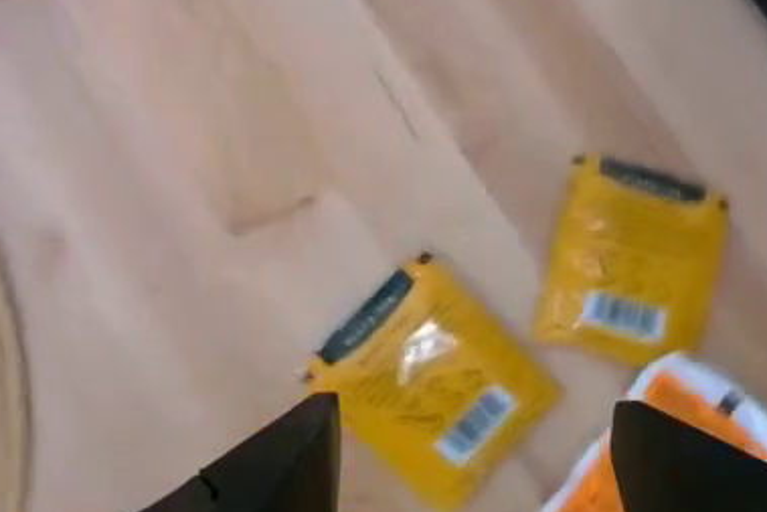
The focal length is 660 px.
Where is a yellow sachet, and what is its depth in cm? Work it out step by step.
Position in the image: (432, 387)
Opposite edges: (360, 310), (505, 454)
Apparent size = √((505 − 360)² + (454 − 310)²) = 204 px
Real size ≈ 7.4 cm
Distance from the camera = focal length × real size ÷ apparent size = 660 × 7.4 ÷ 204 = 23.9 cm
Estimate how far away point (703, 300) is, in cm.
25.1
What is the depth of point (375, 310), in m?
0.237
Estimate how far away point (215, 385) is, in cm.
23.1
